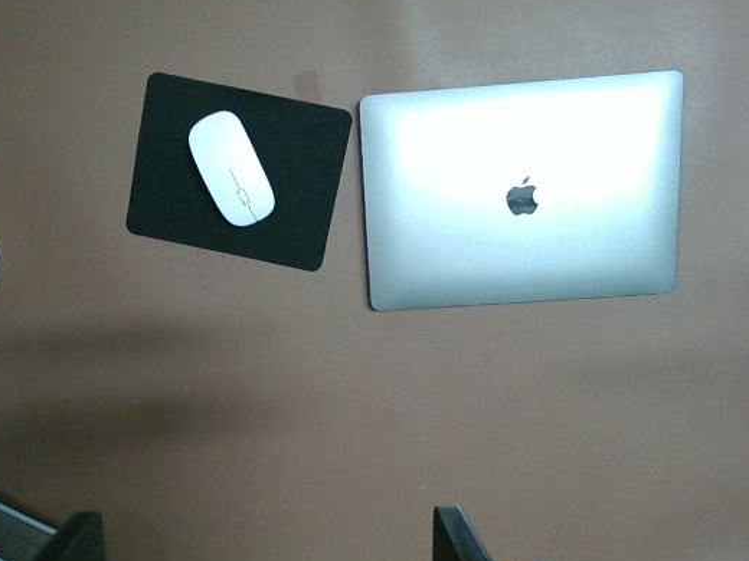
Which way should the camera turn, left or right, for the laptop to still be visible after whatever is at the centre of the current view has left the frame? Right
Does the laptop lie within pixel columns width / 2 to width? Yes
